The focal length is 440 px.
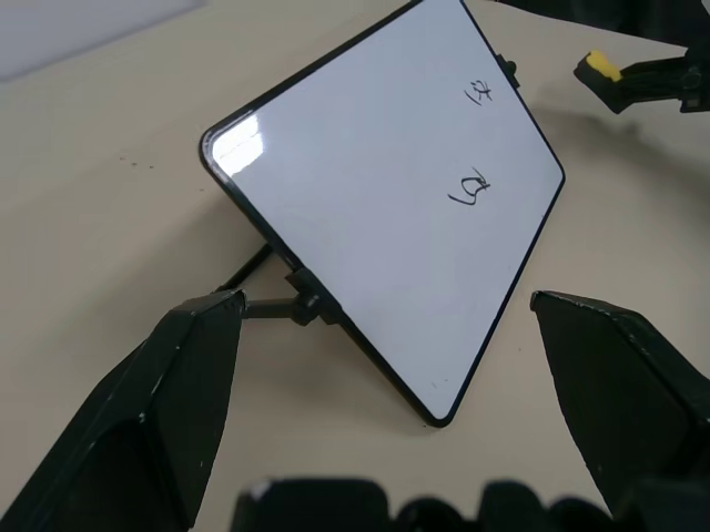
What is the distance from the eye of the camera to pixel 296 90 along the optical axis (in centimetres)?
20.8

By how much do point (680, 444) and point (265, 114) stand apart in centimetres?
18.5

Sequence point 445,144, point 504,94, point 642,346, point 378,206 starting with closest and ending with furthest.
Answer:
point 642,346, point 378,206, point 445,144, point 504,94

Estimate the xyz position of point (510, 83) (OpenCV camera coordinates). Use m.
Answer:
(0.118, -0.140, 0.331)

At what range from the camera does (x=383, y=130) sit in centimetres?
24.0

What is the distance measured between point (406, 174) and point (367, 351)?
10.2 centimetres

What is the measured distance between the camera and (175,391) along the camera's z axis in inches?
2.57

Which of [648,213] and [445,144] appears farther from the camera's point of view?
[648,213]

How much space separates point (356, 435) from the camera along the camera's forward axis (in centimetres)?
23.0

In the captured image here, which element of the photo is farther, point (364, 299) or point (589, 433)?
point (364, 299)

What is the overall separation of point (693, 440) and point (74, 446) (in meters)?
0.084

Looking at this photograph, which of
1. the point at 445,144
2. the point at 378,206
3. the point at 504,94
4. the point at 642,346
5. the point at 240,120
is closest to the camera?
the point at 642,346

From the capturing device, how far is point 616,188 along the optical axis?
0.355 meters

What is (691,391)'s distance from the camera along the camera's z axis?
62mm

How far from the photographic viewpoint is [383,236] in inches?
8.98

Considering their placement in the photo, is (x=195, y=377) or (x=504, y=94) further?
(x=504, y=94)

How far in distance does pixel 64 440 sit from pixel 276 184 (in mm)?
149

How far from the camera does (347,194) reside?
0.218m

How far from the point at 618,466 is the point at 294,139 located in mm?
176

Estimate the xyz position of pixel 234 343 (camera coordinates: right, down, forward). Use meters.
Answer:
(-0.027, 0.017, 0.096)

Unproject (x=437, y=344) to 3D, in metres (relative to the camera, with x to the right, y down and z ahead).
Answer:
(0.045, 0.042, 0.238)

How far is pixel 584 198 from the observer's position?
347 millimetres

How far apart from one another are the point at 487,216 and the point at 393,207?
0.269ft
